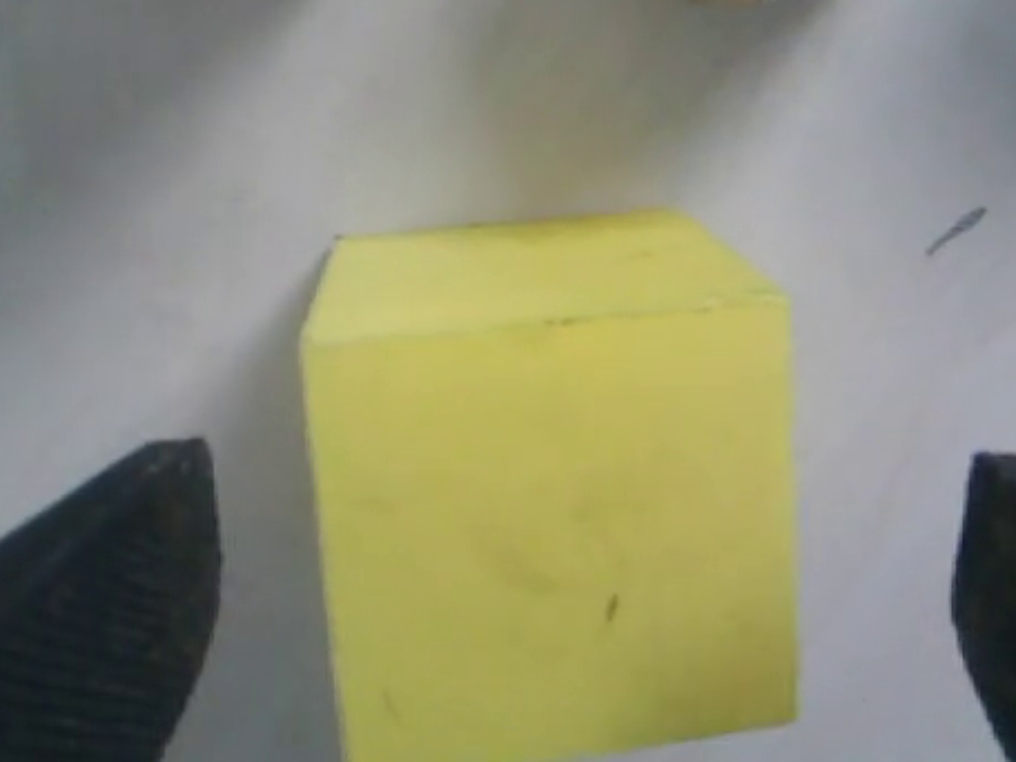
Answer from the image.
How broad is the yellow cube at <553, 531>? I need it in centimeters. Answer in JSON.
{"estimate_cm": 5.7}

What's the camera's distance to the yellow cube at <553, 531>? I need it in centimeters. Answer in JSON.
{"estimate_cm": 13.2}

